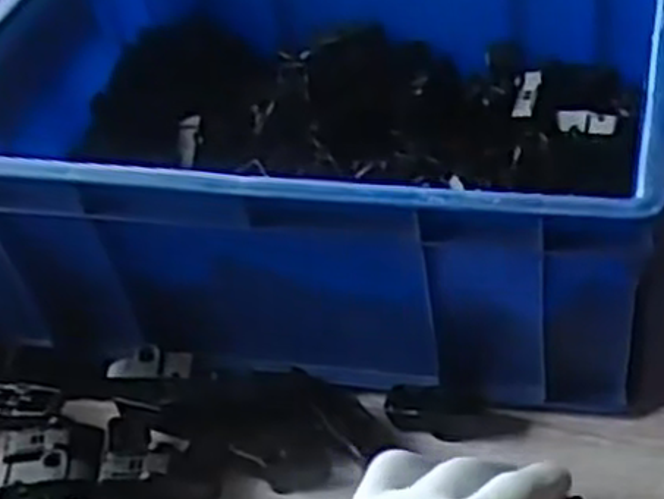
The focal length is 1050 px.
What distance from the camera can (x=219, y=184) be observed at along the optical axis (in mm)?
442

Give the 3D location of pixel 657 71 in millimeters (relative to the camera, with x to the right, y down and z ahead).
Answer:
(145, -80, 464)

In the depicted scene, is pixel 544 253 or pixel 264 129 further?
pixel 264 129

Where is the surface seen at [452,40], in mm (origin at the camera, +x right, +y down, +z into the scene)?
(73, -124, 640)

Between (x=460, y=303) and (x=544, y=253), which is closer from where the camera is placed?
(x=544, y=253)

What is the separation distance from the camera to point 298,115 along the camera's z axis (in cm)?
60.3

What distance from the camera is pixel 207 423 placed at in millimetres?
483

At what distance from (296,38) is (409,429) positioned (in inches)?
11.46

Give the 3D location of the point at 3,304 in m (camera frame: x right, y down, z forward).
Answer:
(-0.160, 0.029, 0.550)

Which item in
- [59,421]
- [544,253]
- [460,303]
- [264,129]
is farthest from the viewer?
[264,129]

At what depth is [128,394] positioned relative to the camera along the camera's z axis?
521 millimetres

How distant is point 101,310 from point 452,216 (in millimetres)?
196

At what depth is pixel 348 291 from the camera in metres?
0.48

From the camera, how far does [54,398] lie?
520 mm

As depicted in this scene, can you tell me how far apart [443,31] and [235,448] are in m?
0.29

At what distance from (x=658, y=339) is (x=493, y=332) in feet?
0.32

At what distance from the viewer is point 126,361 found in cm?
53.0

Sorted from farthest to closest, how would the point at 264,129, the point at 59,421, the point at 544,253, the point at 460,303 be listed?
the point at 264,129 > the point at 59,421 > the point at 460,303 > the point at 544,253

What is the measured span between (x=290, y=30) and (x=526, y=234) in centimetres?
30.8

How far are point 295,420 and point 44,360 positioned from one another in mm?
138

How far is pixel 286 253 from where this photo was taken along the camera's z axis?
1.525 feet

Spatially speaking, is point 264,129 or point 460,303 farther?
point 264,129

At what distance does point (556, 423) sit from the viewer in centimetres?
47.6
